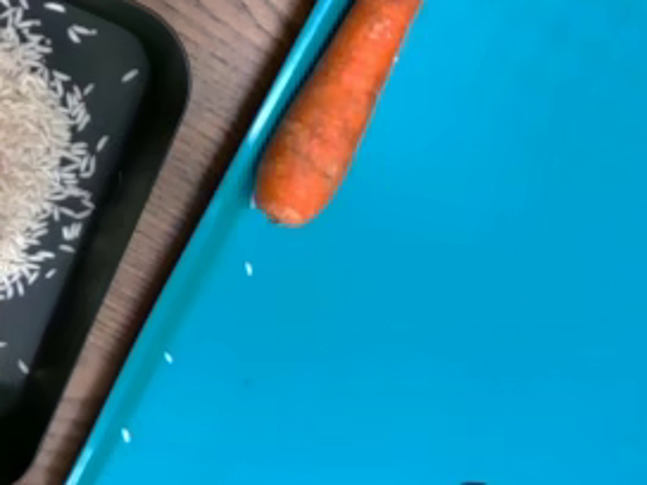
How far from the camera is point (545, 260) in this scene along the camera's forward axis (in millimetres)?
338

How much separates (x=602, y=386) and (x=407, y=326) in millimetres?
97

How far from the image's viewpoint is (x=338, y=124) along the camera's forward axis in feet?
0.90

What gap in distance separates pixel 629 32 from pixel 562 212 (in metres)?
0.07

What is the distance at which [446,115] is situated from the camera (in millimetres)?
305

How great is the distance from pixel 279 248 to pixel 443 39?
0.320 feet

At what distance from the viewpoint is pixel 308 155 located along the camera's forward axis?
27.2 cm

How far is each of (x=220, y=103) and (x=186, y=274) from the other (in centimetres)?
6.7

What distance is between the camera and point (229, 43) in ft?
0.90

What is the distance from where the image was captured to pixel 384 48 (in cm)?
27.4

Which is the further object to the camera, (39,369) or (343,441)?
(343,441)

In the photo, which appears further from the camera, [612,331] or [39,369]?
[612,331]

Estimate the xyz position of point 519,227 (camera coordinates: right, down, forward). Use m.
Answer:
(0.076, -0.006, 0.330)

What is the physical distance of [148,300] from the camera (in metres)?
0.30

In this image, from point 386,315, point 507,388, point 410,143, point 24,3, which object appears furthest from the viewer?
point 507,388

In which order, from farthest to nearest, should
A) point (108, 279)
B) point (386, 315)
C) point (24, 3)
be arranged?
point (386, 315), point (108, 279), point (24, 3)

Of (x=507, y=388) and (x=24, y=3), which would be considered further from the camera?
(x=507, y=388)

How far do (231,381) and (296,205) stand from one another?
8.6 centimetres

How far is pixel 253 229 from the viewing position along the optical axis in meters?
0.30

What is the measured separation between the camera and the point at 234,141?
0.944 feet

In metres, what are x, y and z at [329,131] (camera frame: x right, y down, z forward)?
(0.001, -0.038, 0.272)

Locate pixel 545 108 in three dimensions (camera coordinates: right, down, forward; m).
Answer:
(0.082, -0.051, 0.316)

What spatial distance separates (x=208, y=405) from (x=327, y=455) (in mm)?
59
